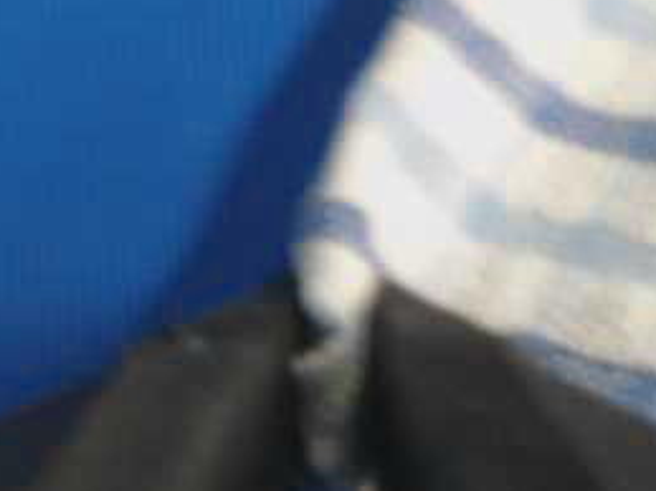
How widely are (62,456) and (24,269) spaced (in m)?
0.049

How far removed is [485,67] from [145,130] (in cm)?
3.5

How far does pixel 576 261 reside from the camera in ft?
0.529

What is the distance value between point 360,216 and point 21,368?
35 mm

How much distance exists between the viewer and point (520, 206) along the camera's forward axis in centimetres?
16.4

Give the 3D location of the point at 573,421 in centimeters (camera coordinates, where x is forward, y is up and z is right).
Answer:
(11.7, -1.3, 1.8)

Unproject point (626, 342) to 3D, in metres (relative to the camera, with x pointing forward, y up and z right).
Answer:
(0.158, -0.010, 0.029)

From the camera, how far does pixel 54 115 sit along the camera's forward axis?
0.161 metres

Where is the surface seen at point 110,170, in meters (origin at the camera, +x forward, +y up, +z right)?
(0.160, 0.007, -0.022)

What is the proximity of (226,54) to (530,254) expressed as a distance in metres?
0.037

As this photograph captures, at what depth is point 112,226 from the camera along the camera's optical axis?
15.8 centimetres

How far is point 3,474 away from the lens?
4.18 inches

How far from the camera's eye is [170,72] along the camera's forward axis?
164 millimetres

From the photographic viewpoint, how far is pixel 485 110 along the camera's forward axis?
164 millimetres

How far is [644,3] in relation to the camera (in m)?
0.175

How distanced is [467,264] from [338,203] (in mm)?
17

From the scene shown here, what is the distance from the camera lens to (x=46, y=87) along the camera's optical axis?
0.162 metres
